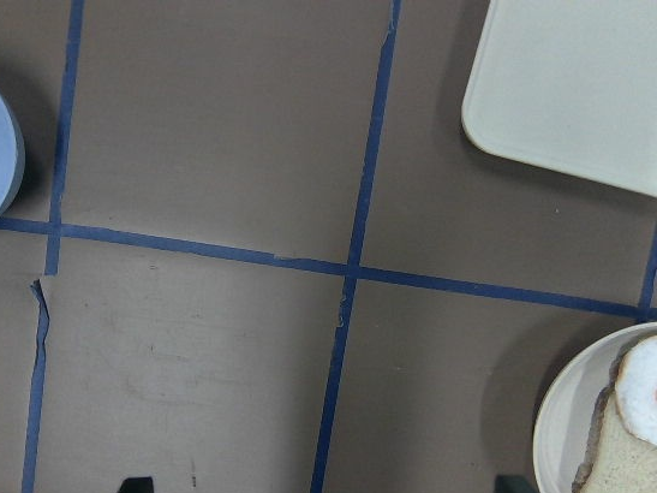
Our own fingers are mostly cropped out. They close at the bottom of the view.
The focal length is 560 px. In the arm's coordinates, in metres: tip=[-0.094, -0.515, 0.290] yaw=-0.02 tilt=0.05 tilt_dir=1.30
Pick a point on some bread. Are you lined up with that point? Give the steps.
Bread: pixel (617, 471)
Where the gripper would land: (289, 338)
Gap right in the picture: about 0.261 m
Gap up in the picture: about -0.113 m
Picture right, in the arm's axes = (cos(yaw), sin(yaw)) = (cos(-0.02), sin(-0.02)) = (1.000, -0.020)
Picture up, in the arm's axes = (-sin(yaw), cos(yaw)) = (0.020, 1.000)
Move = gap right * picture right + gap up * picture up = 0.261 * (1.000, -0.020) + (-0.113) * (0.020, 1.000) = (0.259, -0.118) m
Target = tip + move = (-0.094, -0.515) + (0.259, -0.118) = (0.165, -0.633) m
Distance to move = sqrt(0.259^2 + (-0.118)^2) = 0.285 m
Lined up (within 0.02 m)? 0.285 >= 0.02, so no
